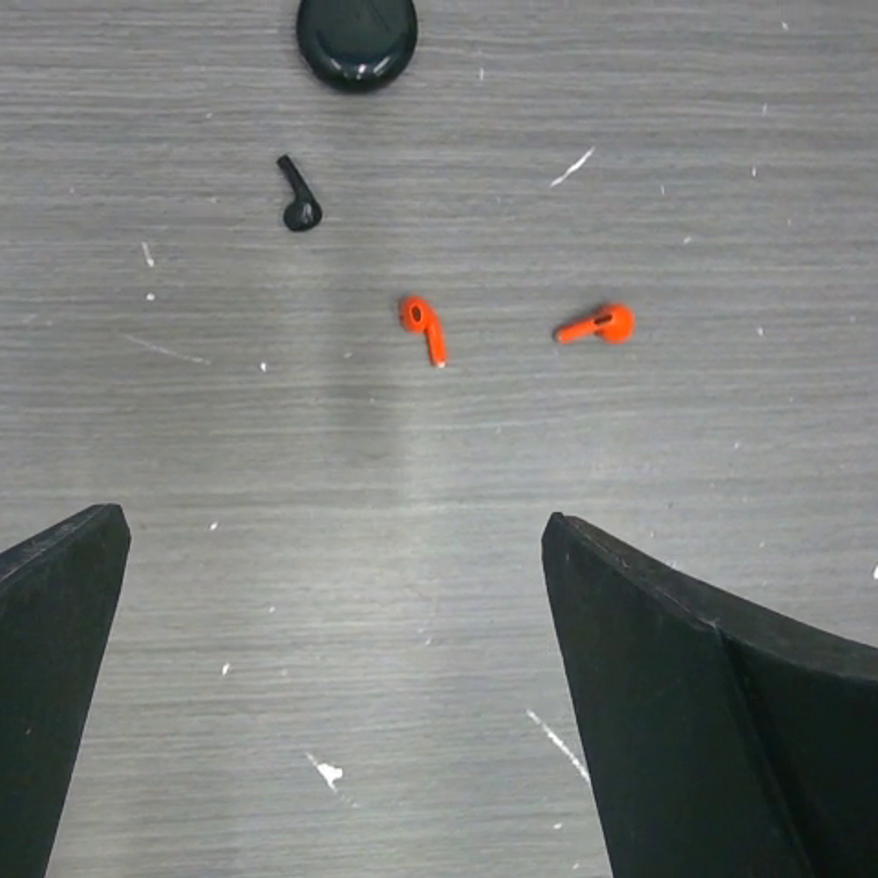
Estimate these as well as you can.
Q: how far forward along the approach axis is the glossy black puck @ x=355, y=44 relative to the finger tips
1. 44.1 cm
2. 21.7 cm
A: 2
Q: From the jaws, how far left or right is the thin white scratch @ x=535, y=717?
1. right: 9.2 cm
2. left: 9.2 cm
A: 1
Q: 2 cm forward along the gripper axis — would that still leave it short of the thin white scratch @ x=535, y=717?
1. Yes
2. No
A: 1
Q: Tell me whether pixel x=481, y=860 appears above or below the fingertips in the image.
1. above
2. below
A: 2
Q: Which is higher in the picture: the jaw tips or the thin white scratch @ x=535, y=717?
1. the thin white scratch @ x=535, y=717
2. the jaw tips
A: 2
